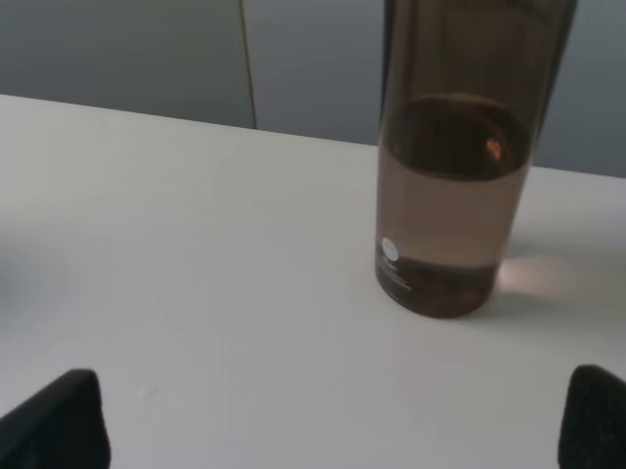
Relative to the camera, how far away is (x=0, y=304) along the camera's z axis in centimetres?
30.4

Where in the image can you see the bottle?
(455,195)

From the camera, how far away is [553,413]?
0.254m
